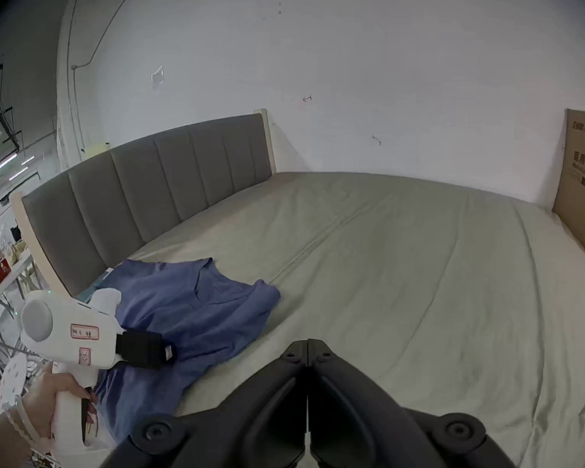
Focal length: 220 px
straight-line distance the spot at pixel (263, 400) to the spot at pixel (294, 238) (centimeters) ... 46.4
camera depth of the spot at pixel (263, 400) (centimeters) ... 5.7
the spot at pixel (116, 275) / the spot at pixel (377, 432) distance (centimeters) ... 69.2
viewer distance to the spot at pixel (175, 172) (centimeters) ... 72.1
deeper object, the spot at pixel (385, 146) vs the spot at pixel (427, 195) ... spot at pixel (385, 146)
